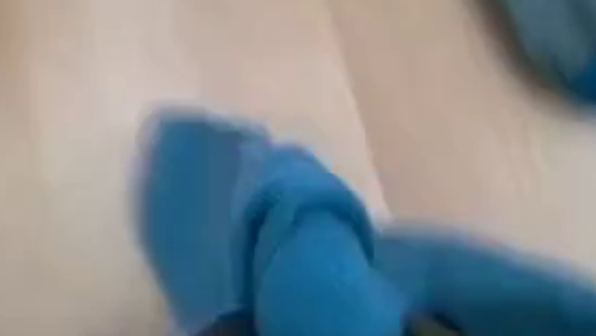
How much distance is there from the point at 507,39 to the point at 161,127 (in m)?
0.129

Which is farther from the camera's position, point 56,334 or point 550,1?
point 550,1

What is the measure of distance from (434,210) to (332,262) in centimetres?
12.4

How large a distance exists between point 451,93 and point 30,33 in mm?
137

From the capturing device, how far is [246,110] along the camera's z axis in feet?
0.716

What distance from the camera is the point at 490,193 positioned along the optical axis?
9.18 inches

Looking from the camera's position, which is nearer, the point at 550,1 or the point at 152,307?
the point at 152,307

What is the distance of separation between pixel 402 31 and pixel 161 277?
12.1 cm

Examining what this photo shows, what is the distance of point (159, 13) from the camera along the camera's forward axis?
0.221 m

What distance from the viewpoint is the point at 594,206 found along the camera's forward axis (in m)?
0.244

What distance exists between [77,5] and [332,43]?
82mm

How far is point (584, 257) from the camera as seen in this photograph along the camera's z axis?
0.236 metres

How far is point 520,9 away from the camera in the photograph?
0.824ft

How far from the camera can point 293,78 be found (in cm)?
22.7

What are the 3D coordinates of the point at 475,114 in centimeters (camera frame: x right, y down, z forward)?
(6.0, -1.8, 24.2)

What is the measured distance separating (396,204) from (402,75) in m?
0.046

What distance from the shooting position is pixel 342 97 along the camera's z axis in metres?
0.230

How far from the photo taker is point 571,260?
9.23 inches

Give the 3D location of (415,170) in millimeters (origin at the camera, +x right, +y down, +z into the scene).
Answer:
(38, 1, 228)

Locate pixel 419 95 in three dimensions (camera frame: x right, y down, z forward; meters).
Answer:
(0.041, -0.024, 0.238)
